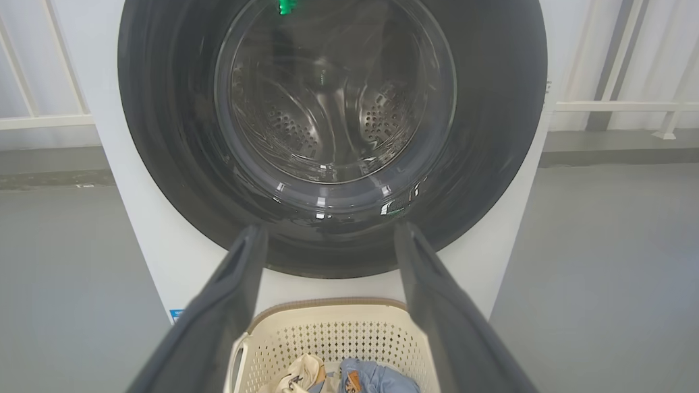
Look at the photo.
Does the door at [178, 106] appear deeper in the image than the basket at [340, 336]? No.
Does the point at [155, 123] appear deeper in the image than the point at [636, 345]? No.
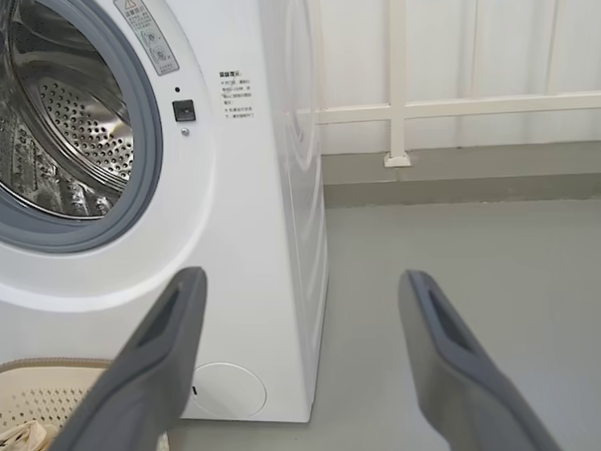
Does the point at [162, 27] appear deeper in the image than the white railing at [546, 98]? No.
Does the point at [513, 354] appear deeper in the image than the point at [401, 138]? No.
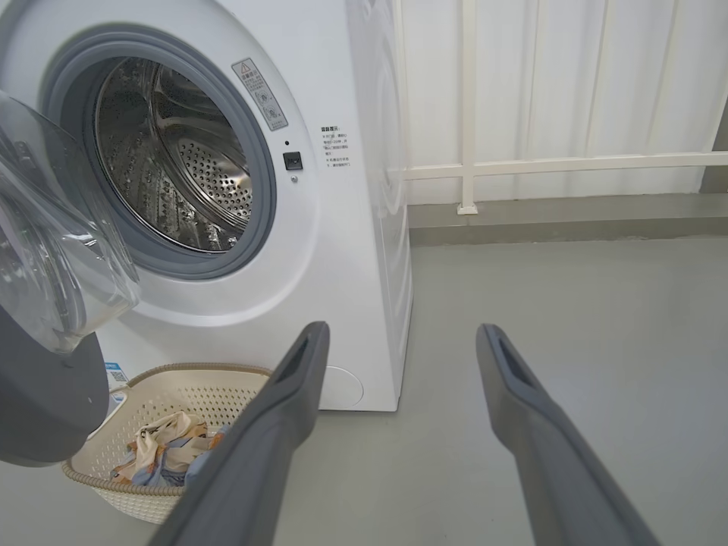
Does the clothes at [163, 447] appear deeper in the image than the point at [47, 453]? Yes.
Does the point at [406, 92] appear deeper in the image than the point at [111, 43]? Yes.
